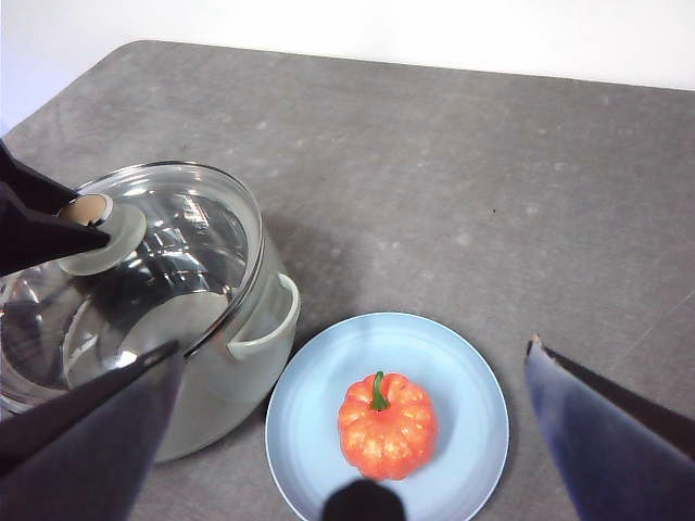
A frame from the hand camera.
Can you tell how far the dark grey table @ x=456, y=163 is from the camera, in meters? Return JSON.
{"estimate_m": 0.624}
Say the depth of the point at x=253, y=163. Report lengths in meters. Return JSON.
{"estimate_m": 0.675}
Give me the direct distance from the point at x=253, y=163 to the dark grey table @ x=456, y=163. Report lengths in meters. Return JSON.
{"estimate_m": 0.274}
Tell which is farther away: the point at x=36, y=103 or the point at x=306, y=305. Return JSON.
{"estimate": "point at x=36, y=103"}
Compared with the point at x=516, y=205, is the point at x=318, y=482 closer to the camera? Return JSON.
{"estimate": true}
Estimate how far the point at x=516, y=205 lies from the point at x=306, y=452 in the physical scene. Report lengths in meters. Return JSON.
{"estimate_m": 0.353}
